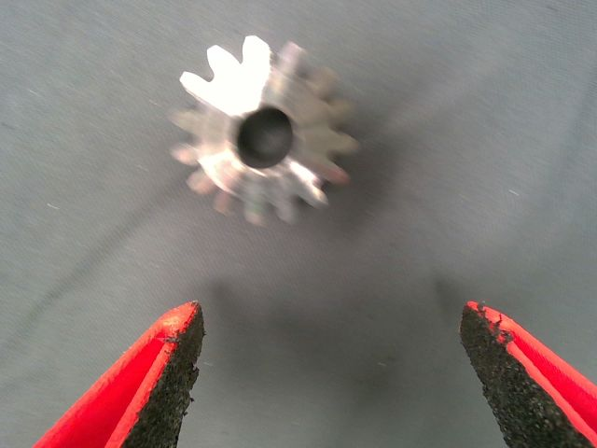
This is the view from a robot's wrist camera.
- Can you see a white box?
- Nope.
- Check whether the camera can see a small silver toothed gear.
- Yep.
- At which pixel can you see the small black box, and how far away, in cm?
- Small black box not found.
